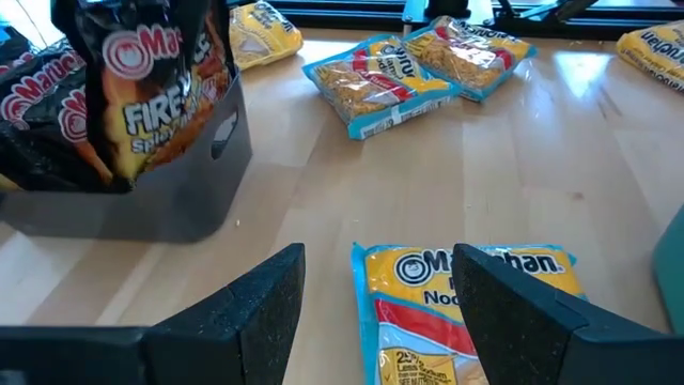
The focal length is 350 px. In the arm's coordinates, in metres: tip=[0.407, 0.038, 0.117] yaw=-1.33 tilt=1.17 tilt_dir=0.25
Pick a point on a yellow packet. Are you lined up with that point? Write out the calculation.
Yellow packet: pixel (428, 293)
Going straight down, the gripper lands at: (370, 374)
Offset right in the picture: about 0.036 m
Offset up in the picture: about 0.042 m
Picture right, in the arm's axes = (cos(yaw), sin(yaw)) = (cos(-1.33), sin(-1.33)) = (0.238, -0.971)
Picture up, in the arm's axes = (-sin(yaw), cos(yaw)) = (0.971, 0.238)
Move = offset right * picture right + offset up * picture up = 0.036 * (0.238, -0.971) + 0.042 * (0.971, 0.238) = (0.049, -0.025) m
Goal = tip + move = (0.407, 0.038) + (0.049, -0.025) = (0.456, 0.013) m
Length of the move = sqrt(0.049^2 + (-0.025)^2) = 0.055 m
Lined up (within 0.02 m)? 0.055 >= 0.02, so no
